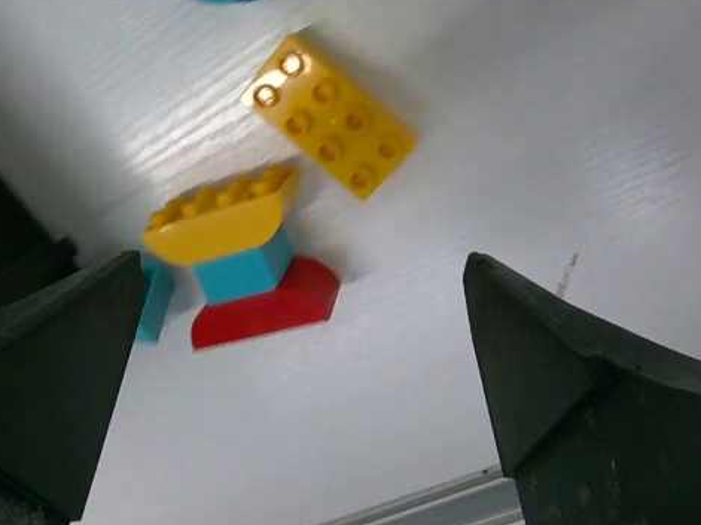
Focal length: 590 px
Question: Would the centre of the photo get closer to the yellow curved brick at (223, 219) if the yellow curved brick at (223, 219) were nudged slightly leftward? Answer in JSON.
Answer: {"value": "no"}

Question: Scanning the photo from left to right, which object comes up first: the yellow curved brick at (223, 219) or the orange-yellow lego at (346, 130)? Answer in JSON.
Answer: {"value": "the yellow curved brick"}

